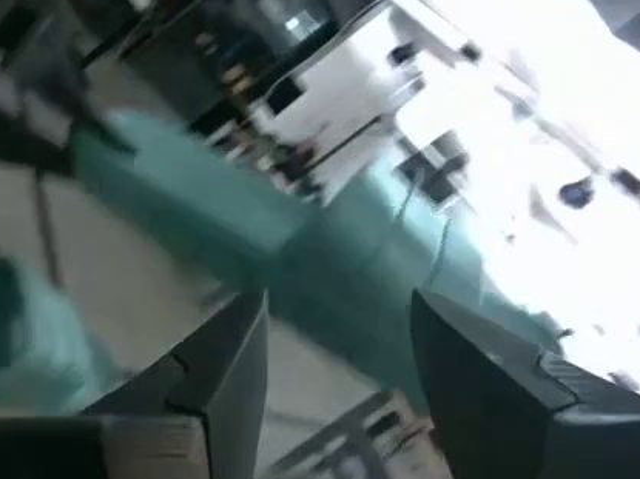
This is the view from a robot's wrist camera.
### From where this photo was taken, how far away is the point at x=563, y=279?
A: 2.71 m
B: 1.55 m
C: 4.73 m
C

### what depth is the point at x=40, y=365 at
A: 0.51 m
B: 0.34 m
B

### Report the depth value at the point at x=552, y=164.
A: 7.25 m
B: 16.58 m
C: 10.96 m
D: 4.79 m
D

